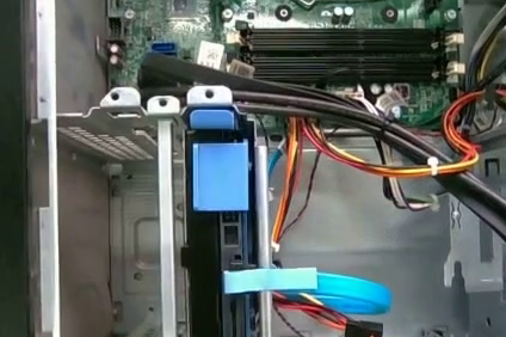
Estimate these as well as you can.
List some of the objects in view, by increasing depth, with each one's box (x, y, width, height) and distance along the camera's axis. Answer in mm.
1. black RAM slot: [242, 29, 201, 25]; 318 mm
2. black RAM slot: [252, 55, 191, 30]; 322 mm

